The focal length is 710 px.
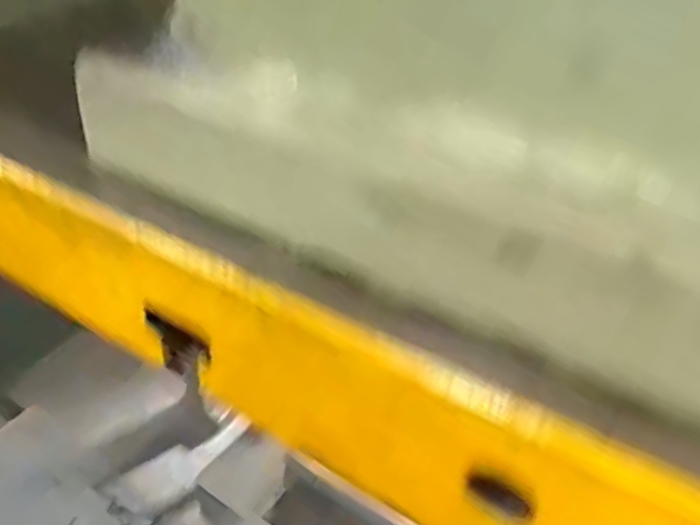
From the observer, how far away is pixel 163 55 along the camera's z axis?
29.7 centimetres

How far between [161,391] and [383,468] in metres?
0.56

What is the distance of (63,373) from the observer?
30.62 inches

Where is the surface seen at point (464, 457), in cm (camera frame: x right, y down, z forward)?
(3.7, 6.5, 24.5)

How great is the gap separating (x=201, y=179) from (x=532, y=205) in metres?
0.15

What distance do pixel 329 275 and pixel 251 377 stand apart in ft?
0.18

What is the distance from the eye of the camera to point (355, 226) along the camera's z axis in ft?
0.89

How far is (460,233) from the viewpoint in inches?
9.57

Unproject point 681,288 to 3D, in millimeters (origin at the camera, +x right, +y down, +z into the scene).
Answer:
(90, 7, 209)

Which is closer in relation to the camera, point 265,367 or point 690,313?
point 690,313

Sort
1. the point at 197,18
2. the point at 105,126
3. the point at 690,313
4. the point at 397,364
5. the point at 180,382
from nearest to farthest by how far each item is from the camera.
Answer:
1. the point at 690,313
2. the point at 397,364
3. the point at 197,18
4. the point at 105,126
5. the point at 180,382

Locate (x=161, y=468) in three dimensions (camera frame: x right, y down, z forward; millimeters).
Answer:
(-191, 210, 712)

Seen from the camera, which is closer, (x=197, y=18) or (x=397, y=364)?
(x=397, y=364)

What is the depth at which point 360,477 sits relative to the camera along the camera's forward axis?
285 mm

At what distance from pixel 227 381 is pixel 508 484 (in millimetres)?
124

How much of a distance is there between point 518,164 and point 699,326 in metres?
0.07

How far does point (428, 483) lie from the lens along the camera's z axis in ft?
0.86

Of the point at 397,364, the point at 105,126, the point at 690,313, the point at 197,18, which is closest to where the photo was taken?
the point at 690,313

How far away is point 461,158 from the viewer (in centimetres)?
23.6

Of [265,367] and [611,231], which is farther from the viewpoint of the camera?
[265,367]

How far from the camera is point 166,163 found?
313 millimetres

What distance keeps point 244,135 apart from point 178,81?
37mm

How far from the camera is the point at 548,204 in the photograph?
0.22 m
